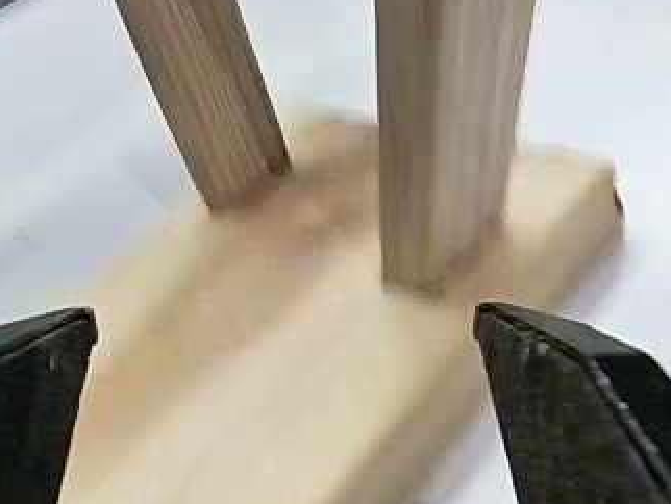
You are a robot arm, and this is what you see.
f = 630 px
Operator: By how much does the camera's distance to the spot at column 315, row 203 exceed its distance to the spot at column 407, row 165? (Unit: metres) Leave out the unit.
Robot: 0.071
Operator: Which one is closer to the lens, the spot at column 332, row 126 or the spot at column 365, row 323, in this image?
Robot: spot at column 365, row 323
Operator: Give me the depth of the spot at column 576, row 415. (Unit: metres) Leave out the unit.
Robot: 0.074
